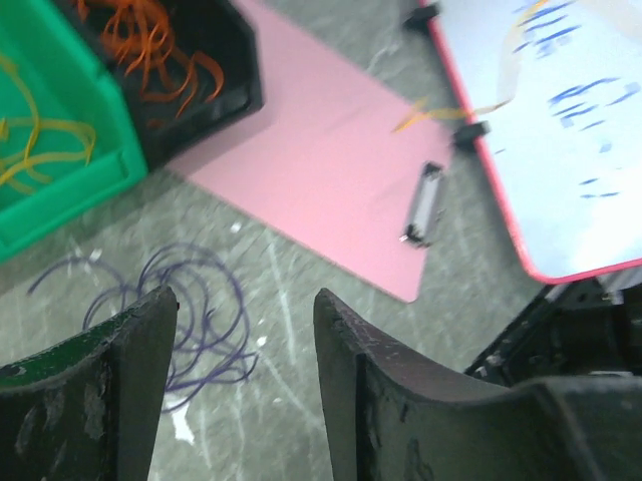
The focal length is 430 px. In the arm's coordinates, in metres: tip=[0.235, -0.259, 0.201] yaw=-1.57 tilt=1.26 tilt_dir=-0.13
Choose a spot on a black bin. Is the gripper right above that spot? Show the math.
Black bin: at (214, 32)
Going straight down, the gripper lands at: (159, 348)
Offset right in the picture ~ 0.012 m
Offset up in the picture ~ 0.242 m
Picture right, in the arm's axes = (cos(yaw), sin(yaw)) = (cos(-1.57), sin(-1.57)) = (0.001, -1.000)
Picture up, in the arm's axes = (-sin(yaw), cos(yaw)) = (1.000, 0.001)
Move = offset right * picture right + offset up * picture up = 0.012 * (0.001, -1.000) + 0.242 * (1.000, 0.001) = (0.242, -0.012) m
Target = tip + move = (0.235, -0.259) + (0.242, -0.012) = (0.477, -0.271) m
Distance to move = sqrt(0.242**2 + (-0.012)**2) = 0.242 m
Lined up (within 0.02 m)? 0.242 >= 0.02, so no
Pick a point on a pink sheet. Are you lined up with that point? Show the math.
Pink sheet: at (311, 165)
Going straight down, the gripper lands at: (159, 348)
Offset right in the picture ~ 0.124 m
Offset up in the picture ~ 0.173 m
Picture right, in the arm's axes = (cos(yaw), sin(yaw)) = (cos(-1.57), sin(-1.57)) = (0.001, -1.000)
Picture up, in the arm's axes = (-sin(yaw), cos(yaw)) = (1.000, 0.001)
Move = offset right * picture right + offset up * picture up = 0.124 * (0.001, -1.000) + 0.173 * (1.000, 0.001) = (0.173, -0.124) m
Target = tip + move = (0.235, -0.259) + (0.173, -0.124) = (0.408, -0.383) m
Distance to move = sqrt(0.173**2 + (-0.124)**2) = 0.213 m
Lined up (within 0.02 m)? 0.213 >= 0.02, so no
